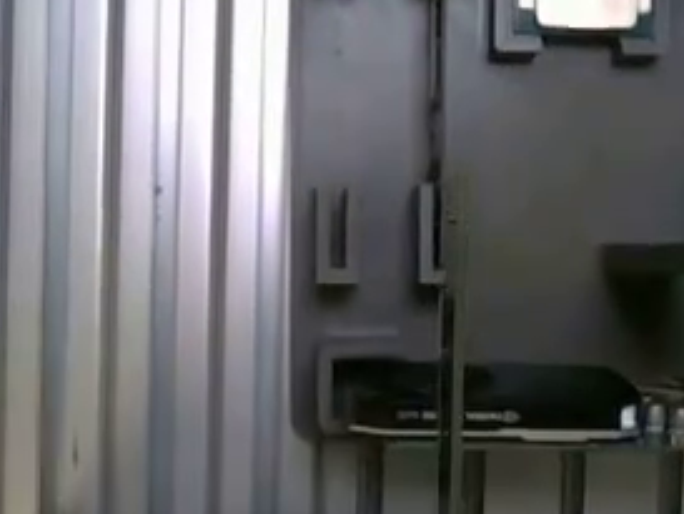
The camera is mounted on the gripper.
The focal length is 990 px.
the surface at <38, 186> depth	37 cm
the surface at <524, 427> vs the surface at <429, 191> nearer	The surface at <524, 427>
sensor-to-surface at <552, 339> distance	37 cm
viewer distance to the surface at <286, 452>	37 cm
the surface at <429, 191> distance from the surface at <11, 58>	16 cm
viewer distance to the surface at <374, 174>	37 cm
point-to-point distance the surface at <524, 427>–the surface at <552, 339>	8 cm
